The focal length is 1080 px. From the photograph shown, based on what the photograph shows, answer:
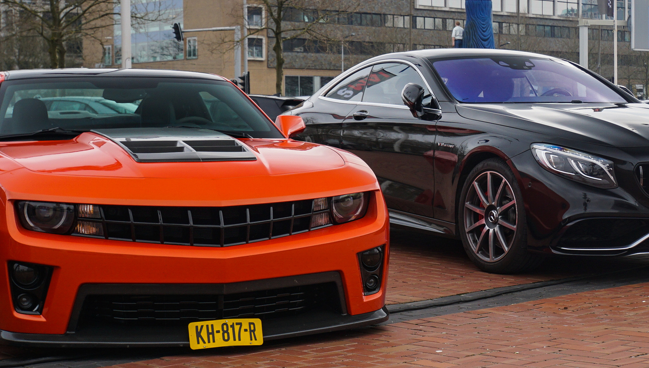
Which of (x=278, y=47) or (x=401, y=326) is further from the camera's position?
(x=278, y=47)

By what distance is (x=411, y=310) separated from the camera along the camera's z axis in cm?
624

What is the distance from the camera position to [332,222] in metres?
5.37

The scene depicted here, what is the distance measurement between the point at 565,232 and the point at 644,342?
1.65 meters

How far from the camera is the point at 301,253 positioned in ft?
16.8

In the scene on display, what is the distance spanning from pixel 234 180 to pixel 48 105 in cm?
165

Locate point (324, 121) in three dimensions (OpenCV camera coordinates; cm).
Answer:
(1, -55, 951)

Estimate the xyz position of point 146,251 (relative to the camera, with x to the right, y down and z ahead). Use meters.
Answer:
(-0.79, 0.30, 4.87)

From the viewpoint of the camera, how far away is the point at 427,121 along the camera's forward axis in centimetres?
806

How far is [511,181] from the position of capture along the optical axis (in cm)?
709

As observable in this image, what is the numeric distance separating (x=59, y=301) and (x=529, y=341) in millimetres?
2245

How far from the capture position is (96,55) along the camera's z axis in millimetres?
80685

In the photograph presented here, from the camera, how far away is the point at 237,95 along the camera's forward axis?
666 cm

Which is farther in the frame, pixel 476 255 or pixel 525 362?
pixel 476 255

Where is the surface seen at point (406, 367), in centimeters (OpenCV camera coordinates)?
(37, 83, 485)

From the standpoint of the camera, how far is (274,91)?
239 ft

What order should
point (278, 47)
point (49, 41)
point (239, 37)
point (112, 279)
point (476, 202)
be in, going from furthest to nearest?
point (239, 37), point (278, 47), point (49, 41), point (476, 202), point (112, 279)

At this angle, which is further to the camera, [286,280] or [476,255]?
[476,255]

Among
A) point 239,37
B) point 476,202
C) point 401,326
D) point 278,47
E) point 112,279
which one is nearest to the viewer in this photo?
point 112,279

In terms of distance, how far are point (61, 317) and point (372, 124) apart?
4.29 meters

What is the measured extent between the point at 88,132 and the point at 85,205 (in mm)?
1102

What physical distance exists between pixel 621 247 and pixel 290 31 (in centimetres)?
4095

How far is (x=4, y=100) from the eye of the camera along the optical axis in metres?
6.31
